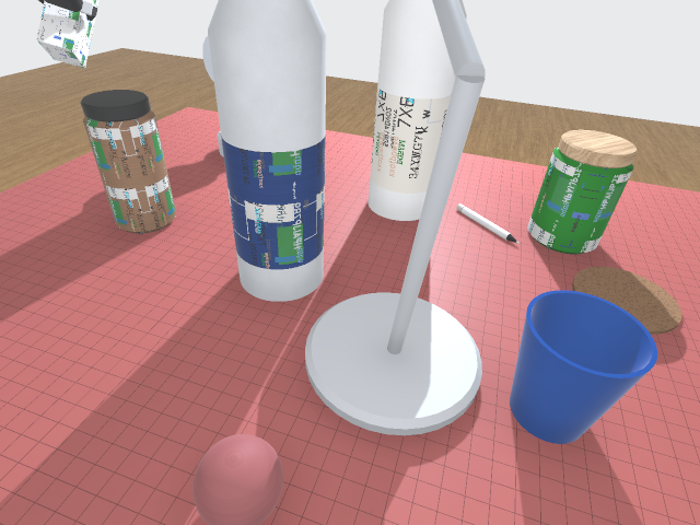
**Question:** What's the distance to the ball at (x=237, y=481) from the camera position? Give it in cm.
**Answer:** 23.8 centimeters

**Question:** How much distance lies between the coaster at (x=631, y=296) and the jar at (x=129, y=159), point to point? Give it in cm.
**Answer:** 54.7 centimeters

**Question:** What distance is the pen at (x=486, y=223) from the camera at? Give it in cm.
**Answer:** 55.8 centimeters

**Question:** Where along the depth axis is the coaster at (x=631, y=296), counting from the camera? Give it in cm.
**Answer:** 45.7 centimeters

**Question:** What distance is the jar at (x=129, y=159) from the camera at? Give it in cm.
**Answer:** 45.6 centimeters

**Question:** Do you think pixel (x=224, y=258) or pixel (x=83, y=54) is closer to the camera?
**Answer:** pixel (x=224, y=258)

